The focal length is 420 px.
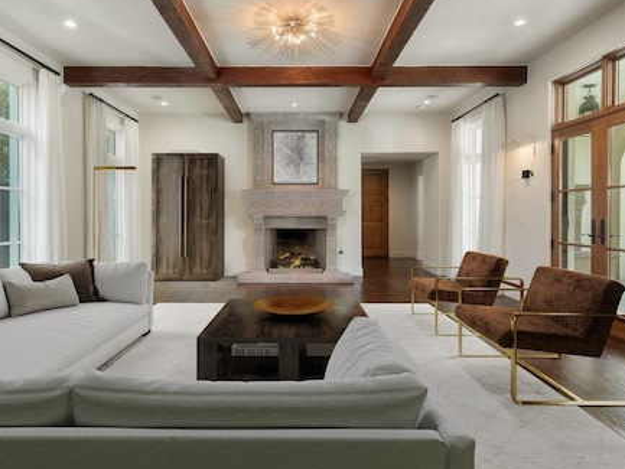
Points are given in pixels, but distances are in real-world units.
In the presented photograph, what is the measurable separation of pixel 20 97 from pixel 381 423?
527 cm

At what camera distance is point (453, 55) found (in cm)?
495

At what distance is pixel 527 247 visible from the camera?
5436mm

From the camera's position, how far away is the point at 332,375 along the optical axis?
160 centimetres

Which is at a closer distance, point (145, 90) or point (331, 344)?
point (331, 344)

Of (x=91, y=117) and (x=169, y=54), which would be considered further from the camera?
(x=91, y=117)

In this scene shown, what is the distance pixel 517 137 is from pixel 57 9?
5.51m

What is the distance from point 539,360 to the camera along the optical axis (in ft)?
11.3

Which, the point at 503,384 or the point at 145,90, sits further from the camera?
the point at 145,90

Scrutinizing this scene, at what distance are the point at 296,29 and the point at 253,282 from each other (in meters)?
4.38

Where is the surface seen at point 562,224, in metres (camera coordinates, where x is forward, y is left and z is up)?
(4.87, -2.86, 0.12)

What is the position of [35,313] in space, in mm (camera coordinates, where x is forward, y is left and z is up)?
(3066, 2069, -589)

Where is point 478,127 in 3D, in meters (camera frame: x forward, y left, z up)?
(6.91, -2.74, 1.78)

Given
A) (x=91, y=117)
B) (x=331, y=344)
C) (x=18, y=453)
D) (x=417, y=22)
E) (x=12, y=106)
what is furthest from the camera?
(x=91, y=117)

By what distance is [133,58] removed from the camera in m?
4.89

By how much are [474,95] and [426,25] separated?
2846 mm

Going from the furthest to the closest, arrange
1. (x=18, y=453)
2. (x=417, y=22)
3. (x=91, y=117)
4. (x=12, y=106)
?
(x=91, y=117), (x=12, y=106), (x=417, y=22), (x=18, y=453)

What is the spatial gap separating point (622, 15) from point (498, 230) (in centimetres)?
293

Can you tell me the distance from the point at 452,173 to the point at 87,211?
5872 mm

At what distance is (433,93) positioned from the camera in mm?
6439

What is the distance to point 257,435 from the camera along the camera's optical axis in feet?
3.32

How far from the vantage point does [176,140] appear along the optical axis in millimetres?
7579

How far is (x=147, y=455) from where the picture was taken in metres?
0.99
